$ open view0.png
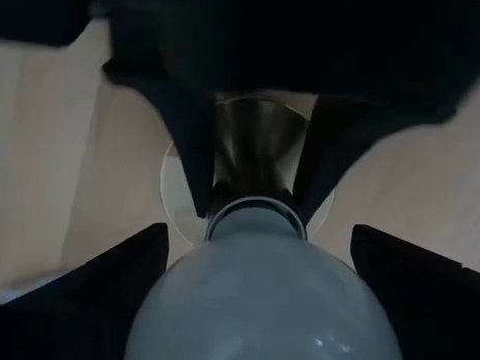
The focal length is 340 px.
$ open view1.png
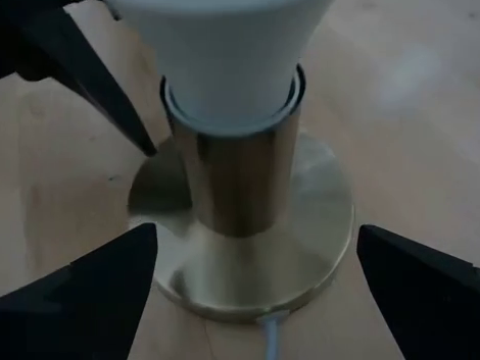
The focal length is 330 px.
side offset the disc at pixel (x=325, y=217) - right by 3cm
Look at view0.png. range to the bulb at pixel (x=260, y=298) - 6cm
